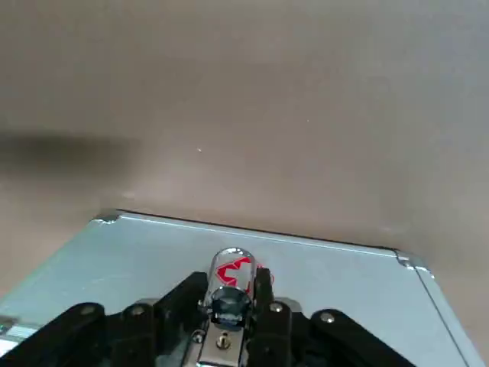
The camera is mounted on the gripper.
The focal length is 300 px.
- the red cross @ (232, 273) left-right offset from the gripper axis: right 1 millimetre
- end effector approach offset of the red cross @ (232, 273): 6 millimetres
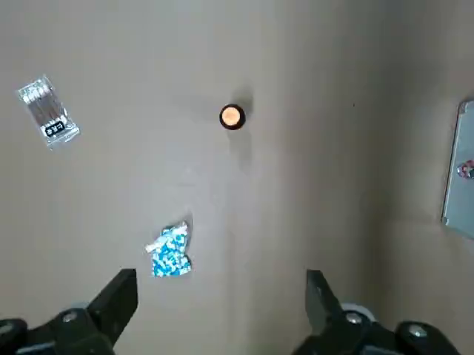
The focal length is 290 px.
- end effector approach offset of the small brown bottle: 325 millimetres
